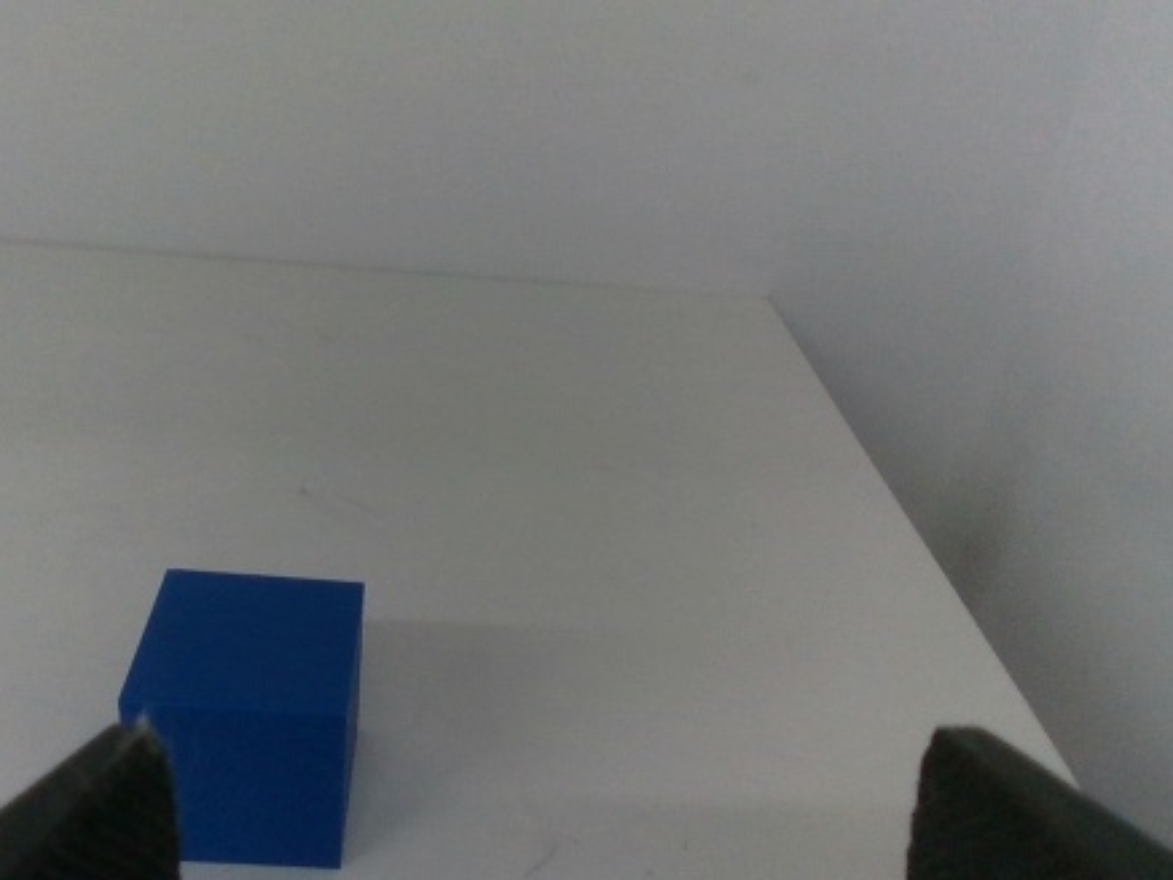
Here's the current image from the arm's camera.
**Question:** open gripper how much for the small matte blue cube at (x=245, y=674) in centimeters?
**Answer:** About 5.2cm.

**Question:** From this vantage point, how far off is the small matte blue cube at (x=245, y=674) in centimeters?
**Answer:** About 27.6cm.

